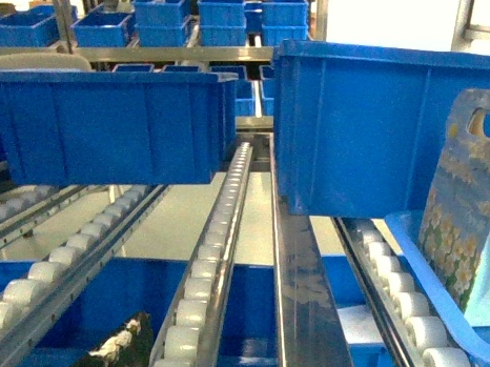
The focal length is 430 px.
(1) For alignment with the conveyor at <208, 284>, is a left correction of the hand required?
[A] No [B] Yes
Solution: B
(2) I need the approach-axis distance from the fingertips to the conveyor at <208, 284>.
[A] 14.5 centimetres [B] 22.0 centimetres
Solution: B
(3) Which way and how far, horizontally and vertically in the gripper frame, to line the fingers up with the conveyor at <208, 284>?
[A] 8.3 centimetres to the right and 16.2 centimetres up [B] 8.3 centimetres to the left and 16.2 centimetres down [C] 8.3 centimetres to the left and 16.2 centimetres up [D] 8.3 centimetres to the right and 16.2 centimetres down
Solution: B
